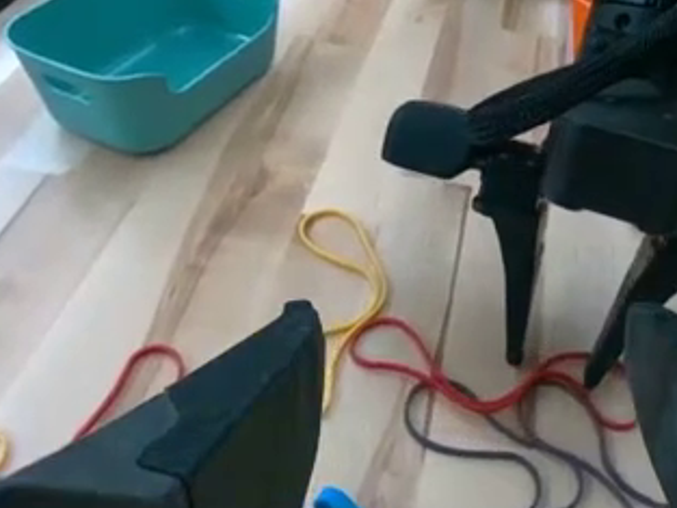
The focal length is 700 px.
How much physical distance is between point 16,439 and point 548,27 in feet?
1.434

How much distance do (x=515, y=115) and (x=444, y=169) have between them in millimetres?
39

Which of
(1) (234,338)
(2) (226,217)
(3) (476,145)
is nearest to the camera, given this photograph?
(3) (476,145)

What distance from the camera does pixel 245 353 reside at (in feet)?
0.291

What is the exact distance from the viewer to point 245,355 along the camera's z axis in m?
0.089

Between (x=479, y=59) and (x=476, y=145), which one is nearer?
(x=476, y=145)

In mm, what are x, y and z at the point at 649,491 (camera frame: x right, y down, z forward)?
(123, 94, 271)

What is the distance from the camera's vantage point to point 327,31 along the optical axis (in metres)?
0.507

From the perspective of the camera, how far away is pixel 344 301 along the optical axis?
0.339 metres

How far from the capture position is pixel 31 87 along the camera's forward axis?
459mm

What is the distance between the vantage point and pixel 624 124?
209 mm

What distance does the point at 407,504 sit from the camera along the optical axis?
0.892 ft

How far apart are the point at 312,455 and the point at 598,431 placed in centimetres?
22.4

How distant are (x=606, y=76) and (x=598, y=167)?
0.039 metres

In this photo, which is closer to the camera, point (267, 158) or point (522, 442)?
point (522, 442)

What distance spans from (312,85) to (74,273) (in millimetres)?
195

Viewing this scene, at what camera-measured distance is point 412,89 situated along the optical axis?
1.502ft

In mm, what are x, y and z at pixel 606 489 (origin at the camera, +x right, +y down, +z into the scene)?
(106, 93, 272)

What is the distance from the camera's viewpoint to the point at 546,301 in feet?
1.104

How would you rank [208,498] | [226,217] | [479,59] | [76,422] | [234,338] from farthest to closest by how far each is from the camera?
[479,59], [226,217], [234,338], [76,422], [208,498]

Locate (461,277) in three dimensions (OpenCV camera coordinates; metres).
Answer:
(0.062, 0.012, 0.348)

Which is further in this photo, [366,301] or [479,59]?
[479,59]

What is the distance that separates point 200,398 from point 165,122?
343 millimetres
